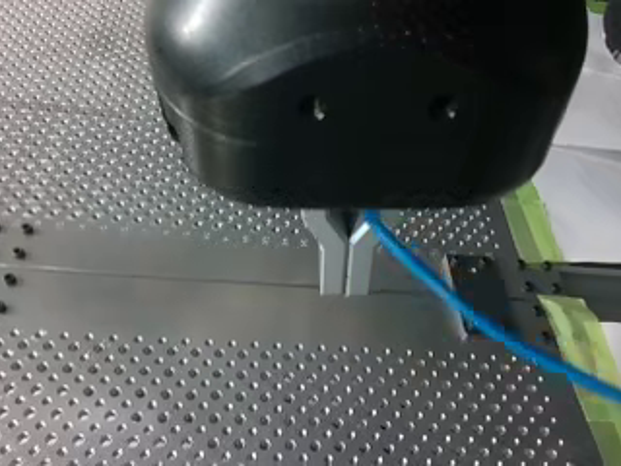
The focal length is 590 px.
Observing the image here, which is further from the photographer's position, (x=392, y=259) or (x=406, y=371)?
(x=392, y=259)

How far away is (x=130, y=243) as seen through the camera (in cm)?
57.0

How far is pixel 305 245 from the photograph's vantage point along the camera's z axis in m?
0.60

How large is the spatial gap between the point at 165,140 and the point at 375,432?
399 millimetres

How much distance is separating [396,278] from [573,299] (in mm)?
184

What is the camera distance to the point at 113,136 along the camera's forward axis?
66.7 cm

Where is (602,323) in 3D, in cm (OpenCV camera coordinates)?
(28.7, 8.9, 58.3)

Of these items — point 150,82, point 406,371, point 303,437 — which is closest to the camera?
point 303,437

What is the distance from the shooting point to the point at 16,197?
0.59 metres

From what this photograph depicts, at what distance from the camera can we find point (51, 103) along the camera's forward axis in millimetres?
688

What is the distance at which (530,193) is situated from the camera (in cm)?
71.1

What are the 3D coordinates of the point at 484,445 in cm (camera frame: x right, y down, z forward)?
(14.3, 17.5, 48.5)

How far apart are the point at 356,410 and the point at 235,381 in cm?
10.3

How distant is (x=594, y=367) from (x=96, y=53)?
26.92 inches

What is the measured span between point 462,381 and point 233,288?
0.23 metres

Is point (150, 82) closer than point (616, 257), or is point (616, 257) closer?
point (616, 257)

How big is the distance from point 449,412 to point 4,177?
48.9 cm

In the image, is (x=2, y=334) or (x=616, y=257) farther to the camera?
(x=616, y=257)

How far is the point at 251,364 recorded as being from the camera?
1.653 ft

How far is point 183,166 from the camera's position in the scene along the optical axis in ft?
2.15

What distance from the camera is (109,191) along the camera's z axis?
24.07 inches

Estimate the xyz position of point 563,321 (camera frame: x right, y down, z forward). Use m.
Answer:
(0.249, 0.087, 0.584)

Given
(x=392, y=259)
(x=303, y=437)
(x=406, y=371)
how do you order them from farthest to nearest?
(x=392, y=259) → (x=406, y=371) → (x=303, y=437)
